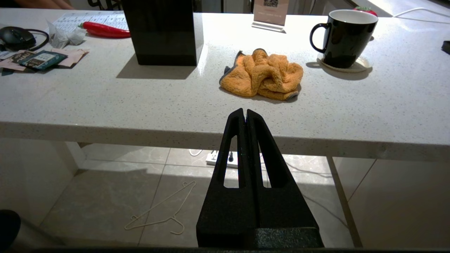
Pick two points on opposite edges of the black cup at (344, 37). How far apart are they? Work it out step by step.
True size ≈ 10.6 cm
Edges: (318, 24), (365, 47)
Size in the image = sqrt((365 - 318)^2 + (47 - 24)^2) = 52 px
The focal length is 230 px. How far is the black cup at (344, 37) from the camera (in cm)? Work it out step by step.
Distance from the camera = focal length * true size / size in the image = 230 * 10.6 / 52 = 46.9 cm
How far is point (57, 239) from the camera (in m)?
1.046
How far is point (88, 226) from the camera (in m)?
1.122
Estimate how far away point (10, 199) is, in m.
0.977
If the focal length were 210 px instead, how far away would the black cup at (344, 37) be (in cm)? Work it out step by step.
Distance from the camera = focal length * true size / size in the image = 210 * 10.6 / 52 = 42.8 cm
